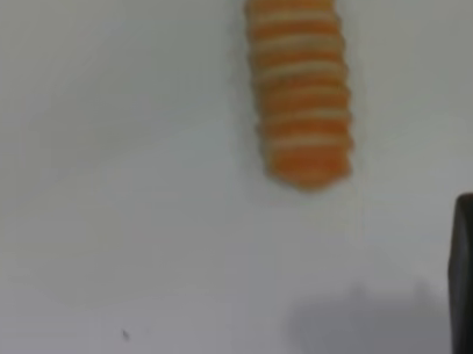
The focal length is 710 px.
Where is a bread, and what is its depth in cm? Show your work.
Pixel: (298, 77)
Endpoints: (251, 84), (348, 71)
Apparent size = √((348 − 251)² + (84 − 71)²) = 98 px
True size ≈ 6.4 cm
Depth = focal length × true size / apparent size = 710 × 6.4 / 98 = 46.4 cm
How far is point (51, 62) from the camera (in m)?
0.522
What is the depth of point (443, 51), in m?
0.487
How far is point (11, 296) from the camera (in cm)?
47.0
